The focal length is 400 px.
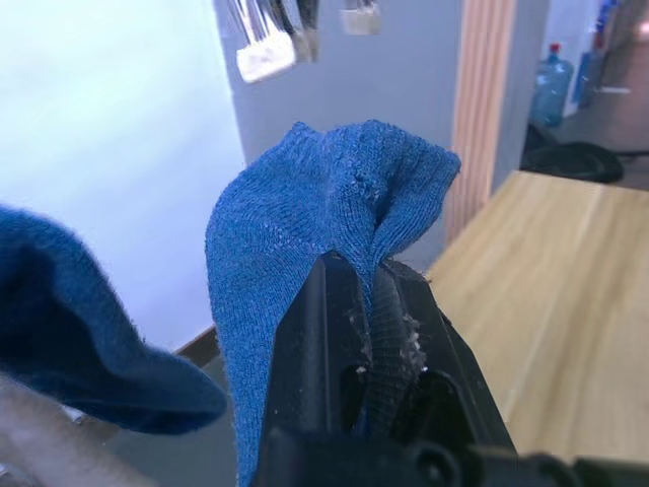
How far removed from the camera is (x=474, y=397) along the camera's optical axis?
6.1 cm

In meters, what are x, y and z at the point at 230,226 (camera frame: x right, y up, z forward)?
(-0.030, 0.006, 0.132)

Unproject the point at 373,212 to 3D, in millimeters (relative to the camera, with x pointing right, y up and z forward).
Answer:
(13, 8, 98)

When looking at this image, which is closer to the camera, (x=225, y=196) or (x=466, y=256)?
(x=225, y=196)

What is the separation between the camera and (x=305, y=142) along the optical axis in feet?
0.459

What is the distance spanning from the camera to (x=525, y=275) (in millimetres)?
344

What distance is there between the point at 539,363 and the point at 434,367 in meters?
0.256

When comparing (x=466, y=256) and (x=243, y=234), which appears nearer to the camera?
(x=243, y=234)

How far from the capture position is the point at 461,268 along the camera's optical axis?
0.370 m

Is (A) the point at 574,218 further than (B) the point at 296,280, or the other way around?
(A) the point at 574,218

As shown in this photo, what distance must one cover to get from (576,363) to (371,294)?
25.0 centimetres

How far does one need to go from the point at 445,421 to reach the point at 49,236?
0.098 m

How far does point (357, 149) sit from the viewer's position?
10.7 centimetres

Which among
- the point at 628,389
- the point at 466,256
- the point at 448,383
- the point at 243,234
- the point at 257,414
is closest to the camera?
the point at 448,383

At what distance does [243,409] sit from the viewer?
0.095 metres

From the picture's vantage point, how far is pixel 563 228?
0.384 metres

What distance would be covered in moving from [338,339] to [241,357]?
5.0 centimetres

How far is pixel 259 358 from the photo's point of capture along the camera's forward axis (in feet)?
0.325

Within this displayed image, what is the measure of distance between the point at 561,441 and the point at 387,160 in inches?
8.63

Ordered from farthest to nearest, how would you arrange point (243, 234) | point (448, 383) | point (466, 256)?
1. point (466, 256)
2. point (243, 234)
3. point (448, 383)

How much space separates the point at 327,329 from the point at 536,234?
38.4cm

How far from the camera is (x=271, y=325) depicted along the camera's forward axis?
102 mm

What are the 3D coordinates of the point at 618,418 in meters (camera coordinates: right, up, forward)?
(0.174, -0.102, 0.228)
